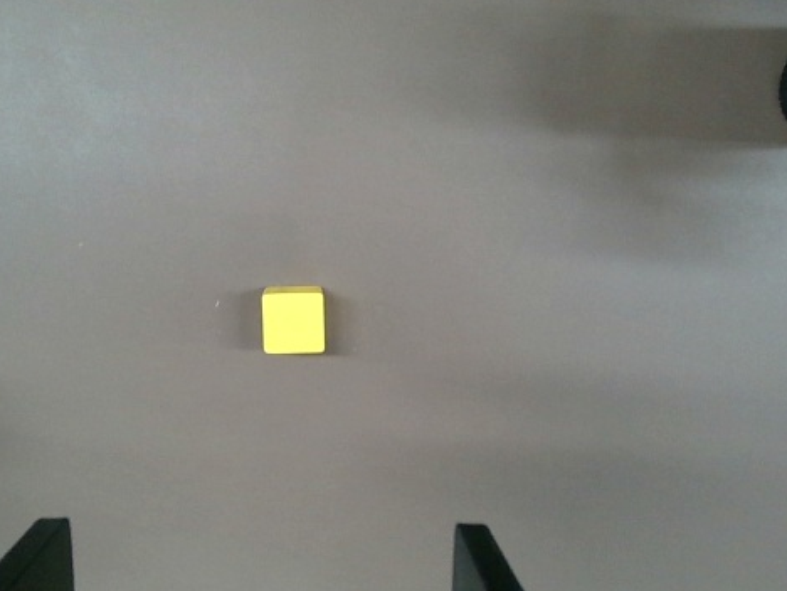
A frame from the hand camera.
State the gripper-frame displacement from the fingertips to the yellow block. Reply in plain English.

Move the gripper 0.1 centimeters right, 0.6 centimeters up and 36.8 centimeters forward.

